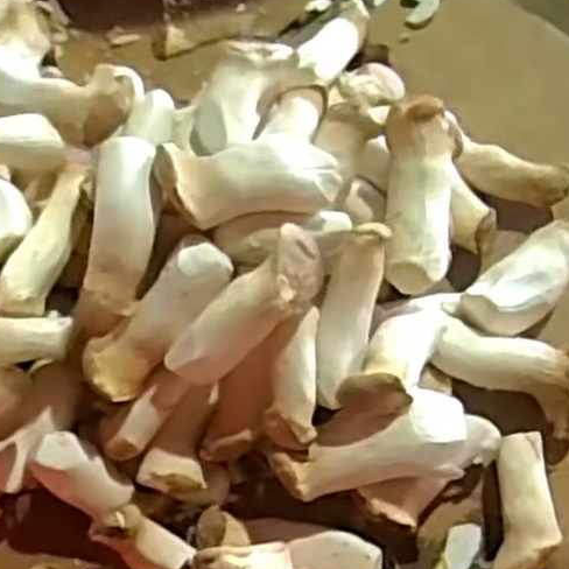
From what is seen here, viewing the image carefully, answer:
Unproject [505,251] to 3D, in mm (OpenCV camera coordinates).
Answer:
(150, -22, 617)

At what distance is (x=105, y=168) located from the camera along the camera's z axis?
1.693 feet

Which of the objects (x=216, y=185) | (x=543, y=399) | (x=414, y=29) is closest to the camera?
(x=216, y=185)

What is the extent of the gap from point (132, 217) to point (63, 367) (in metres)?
0.11

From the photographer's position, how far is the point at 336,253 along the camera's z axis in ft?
1.75

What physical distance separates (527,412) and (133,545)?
0.852ft

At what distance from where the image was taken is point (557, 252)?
58.5 centimetres

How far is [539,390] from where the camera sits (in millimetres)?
560

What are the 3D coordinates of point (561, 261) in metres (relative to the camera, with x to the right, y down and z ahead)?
(0.177, -0.014, 0.583)

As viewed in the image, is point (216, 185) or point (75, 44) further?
point (75, 44)

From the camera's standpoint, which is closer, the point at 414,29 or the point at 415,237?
the point at 415,237

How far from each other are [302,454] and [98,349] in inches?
5.17

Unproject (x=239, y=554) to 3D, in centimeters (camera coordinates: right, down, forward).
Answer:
(-2.0, 11.9, 39.2)

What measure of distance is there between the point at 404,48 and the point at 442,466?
34.3 centimetres

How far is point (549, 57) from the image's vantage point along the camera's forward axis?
671 millimetres

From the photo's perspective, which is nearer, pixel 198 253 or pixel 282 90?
pixel 198 253

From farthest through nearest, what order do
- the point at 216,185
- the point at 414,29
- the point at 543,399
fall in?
1. the point at 414,29
2. the point at 543,399
3. the point at 216,185

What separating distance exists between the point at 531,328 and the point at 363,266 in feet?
0.49

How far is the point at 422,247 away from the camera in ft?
1.75

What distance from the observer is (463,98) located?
2.255ft

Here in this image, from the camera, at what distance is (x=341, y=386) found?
0.50 m

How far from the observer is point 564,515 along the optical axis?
0.55 meters

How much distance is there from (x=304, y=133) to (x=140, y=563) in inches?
10.76
